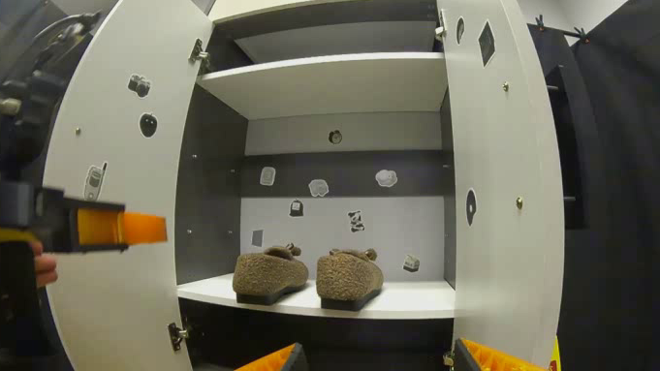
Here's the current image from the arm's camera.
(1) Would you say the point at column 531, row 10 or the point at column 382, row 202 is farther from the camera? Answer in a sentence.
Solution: Of the point at column 531, row 10 and the point at column 382, row 202, the one sitting further away is the point at column 531, row 10.
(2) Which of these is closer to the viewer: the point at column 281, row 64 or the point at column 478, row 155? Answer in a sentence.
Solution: Depth-wise, of the point at column 281, row 64 and the point at column 478, row 155, the nearer is the point at column 478, row 155.
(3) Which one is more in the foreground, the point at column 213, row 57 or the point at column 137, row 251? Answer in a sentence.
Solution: Of the point at column 213, row 57 and the point at column 137, row 251, the one in front from the camera's view is the point at column 137, row 251.
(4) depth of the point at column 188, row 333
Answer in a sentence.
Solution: The depth of the point at column 188, row 333 is 47.4 cm.
